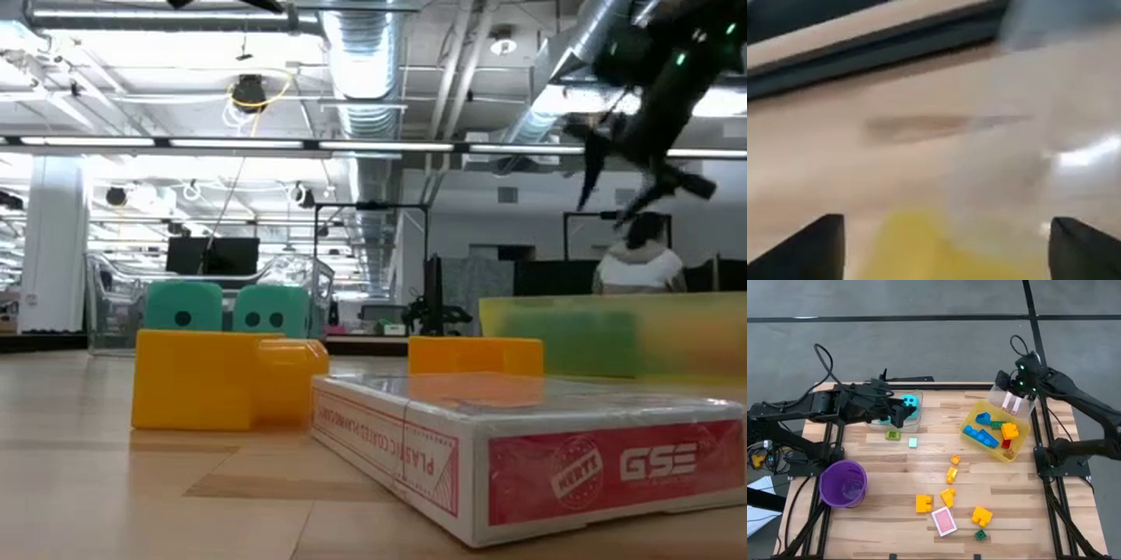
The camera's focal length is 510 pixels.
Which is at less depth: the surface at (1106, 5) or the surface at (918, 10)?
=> The surface at (1106, 5)
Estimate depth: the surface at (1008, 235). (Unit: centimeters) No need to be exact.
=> 28 cm
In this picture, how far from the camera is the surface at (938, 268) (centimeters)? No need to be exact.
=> 30 cm
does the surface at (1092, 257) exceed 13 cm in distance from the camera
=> No
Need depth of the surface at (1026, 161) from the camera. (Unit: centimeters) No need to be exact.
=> 28 cm
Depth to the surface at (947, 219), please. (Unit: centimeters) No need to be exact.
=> 30 cm
